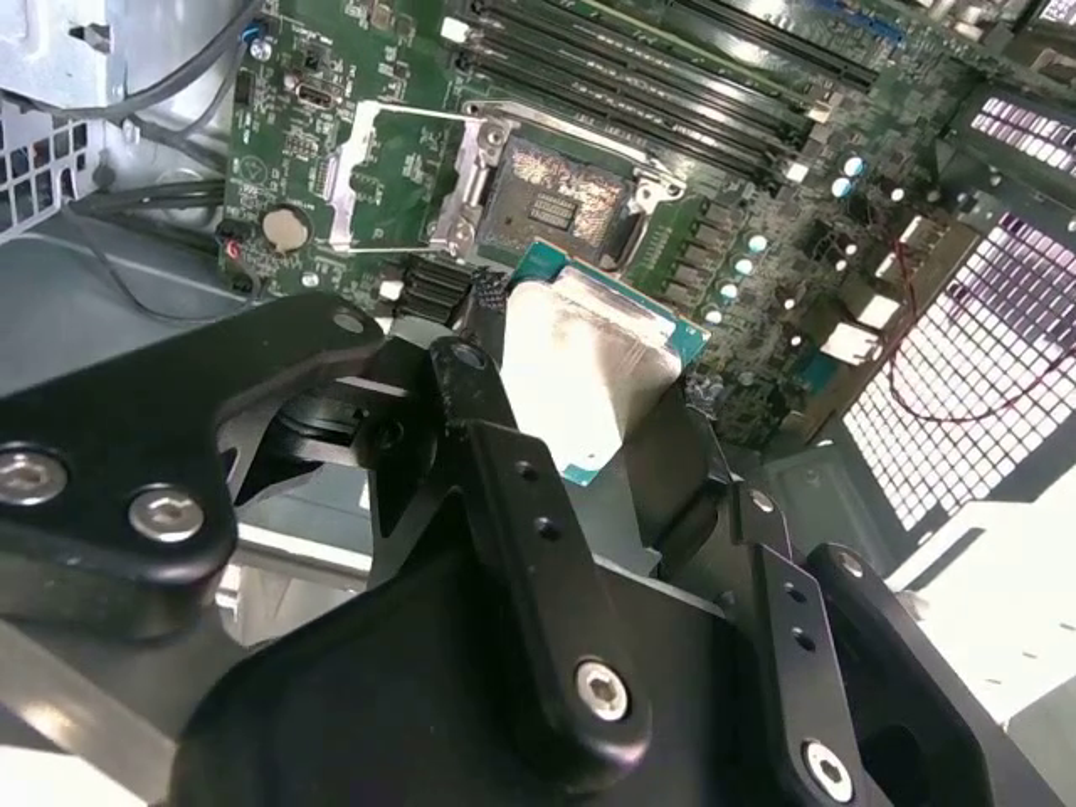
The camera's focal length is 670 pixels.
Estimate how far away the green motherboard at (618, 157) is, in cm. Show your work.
True span ≈ 28.3 cm
Edge pixels: (261, 41), (889, 245)
Span in pixels = √((889 − 261)² + (245 − 41)²) = 660 px
Depth = focal length × true span ÷ span in pixels = 670 × 28.3 ÷ 660 = 28.7 cm
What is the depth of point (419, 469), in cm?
10.5
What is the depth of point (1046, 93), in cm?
21.3
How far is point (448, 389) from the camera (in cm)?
10.1
